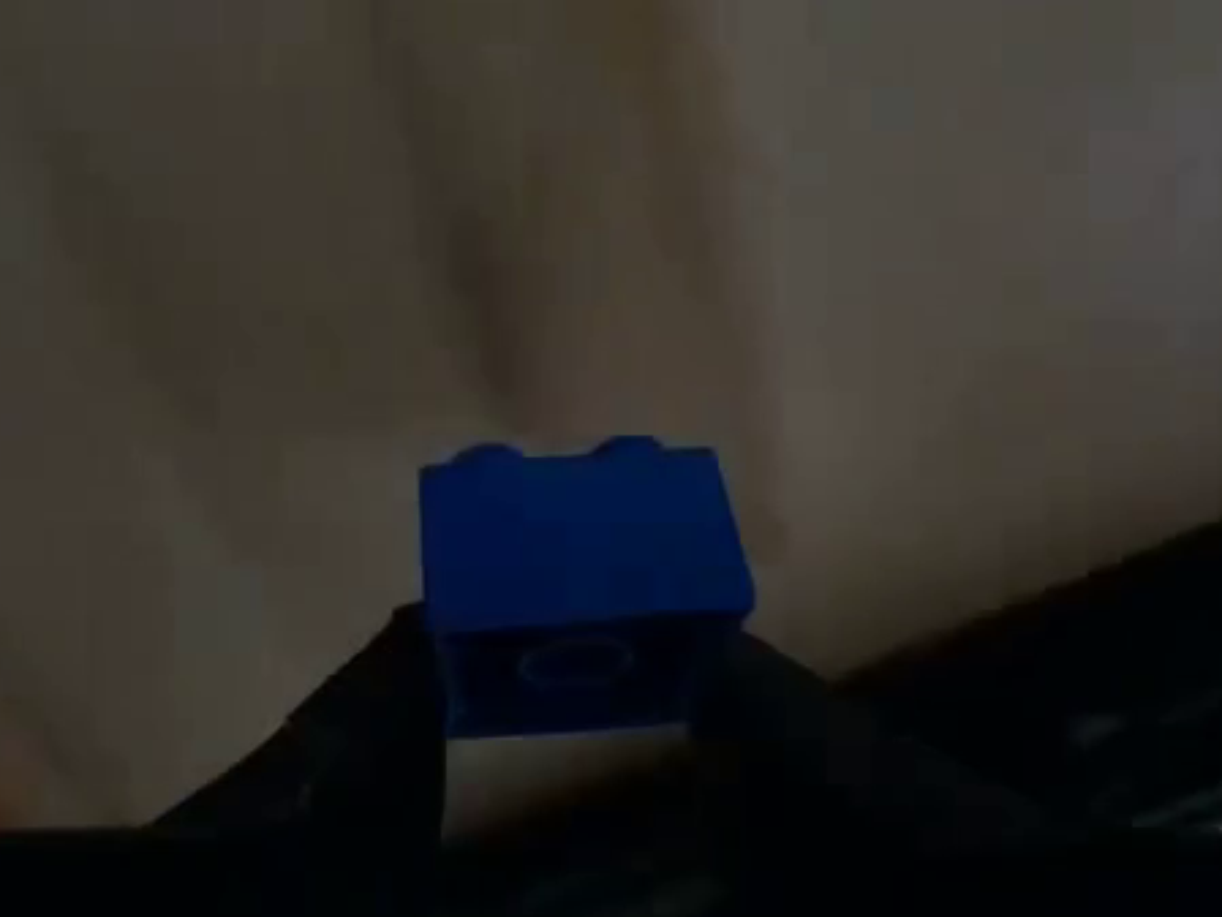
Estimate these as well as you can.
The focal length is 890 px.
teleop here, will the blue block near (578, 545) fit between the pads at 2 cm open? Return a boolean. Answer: False
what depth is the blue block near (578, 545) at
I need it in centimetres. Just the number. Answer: 9.0
